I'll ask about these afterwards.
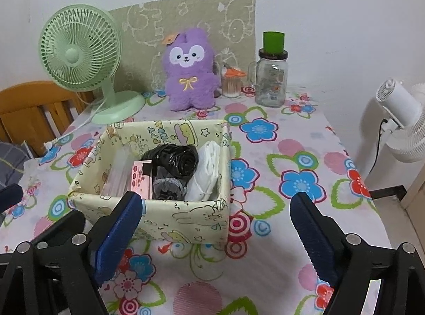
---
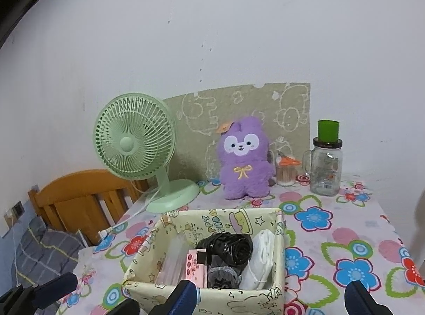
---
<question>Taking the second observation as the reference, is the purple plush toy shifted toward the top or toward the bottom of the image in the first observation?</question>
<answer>toward the top</answer>
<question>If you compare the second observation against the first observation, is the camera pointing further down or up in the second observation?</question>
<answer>up</answer>
